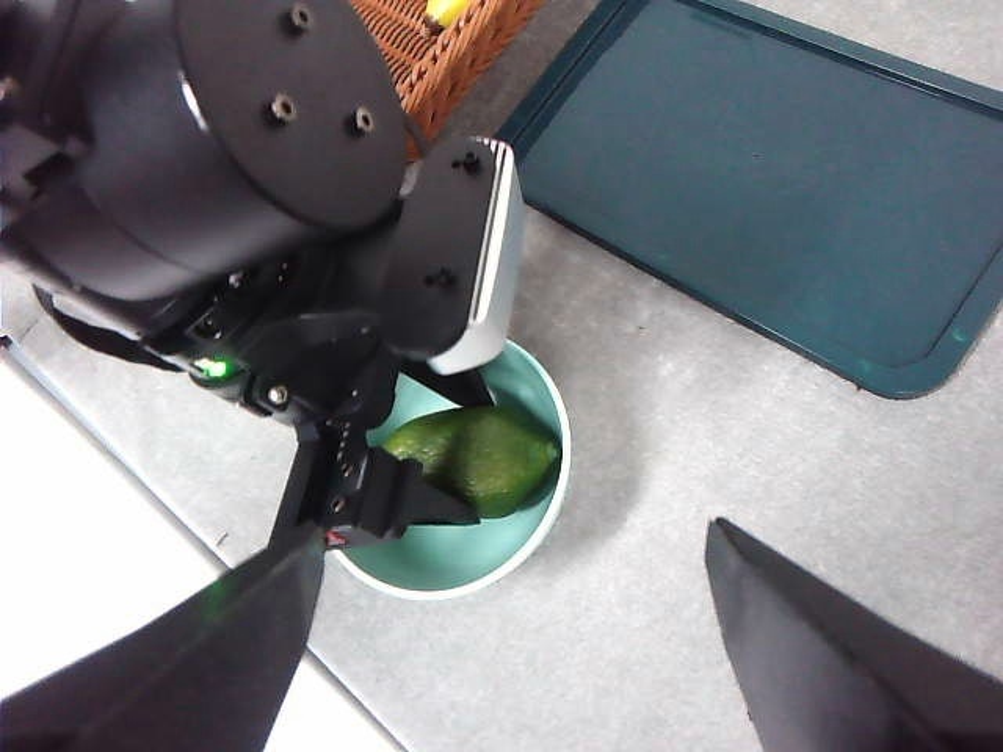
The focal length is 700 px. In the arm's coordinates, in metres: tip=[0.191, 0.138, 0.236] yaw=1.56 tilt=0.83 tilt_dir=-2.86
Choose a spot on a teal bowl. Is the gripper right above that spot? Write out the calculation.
Teal bowl: pixel (441, 563)
Going straight down, the gripper lands at: (656, 631)
Offset right in the picture: about -0.090 m
Offset up in the picture: about 0.028 m
Picture right, in the arm's axes = (cos(yaw), sin(yaw)) = (cos(1.56), sin(1.56)) = (0.011, 1.000)
Picture up, in the arm's axes = (-sin(yaw), cos(yaw)) = (-1.000, 0.011)
Move = offset right * picture right + offset up * picture up = -0.090 * (0.011, 1.000) + 0.028 * (-1.000, 0.011) = (-0.029, -0.090) m
Target = tip + move = (0.191, 0.138) + (-0.029, -0.090) = (0.162, 0.048) m
Distance to move = sqrt((-0.029)^2 + (-0.090)^2) = 0.095 m
Lined up (within 0.02 m)? 0.095 >= 0.02, so no
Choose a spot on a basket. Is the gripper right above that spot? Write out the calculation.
Basket: pixel (433, 66)
Going straight down, the gripper lands at: (656, 631)
Offset right in the picture: about -0.087 m
Offset up in the picture: about 0.278 m
Picture right, in the arm's axes = (cos(yaw), sin(yaw)) = (cos(1.56), sin(1.56)) = (0.011, 1.000)
Picture up, in the arm's axes = (-sin(yaw), cos(yaw)) = (-1.000, 0.011)
Move = offset right * picture right + offset up * picture up = -0.087 * (0.011, 1.000) + 0.278 * (-1.000, 0.011) = (-0.279, -0.084) m
Target = tip + move = (0.191, 0.138) + (-0.279, -0.084) = (-0.088, 0.054) m
Distance to move = sqrt((-0.279)^2 + (-0.084)^2) = 0.291 m
Lined up (within 0.02 m)? 0.291 >= 0.02, so no
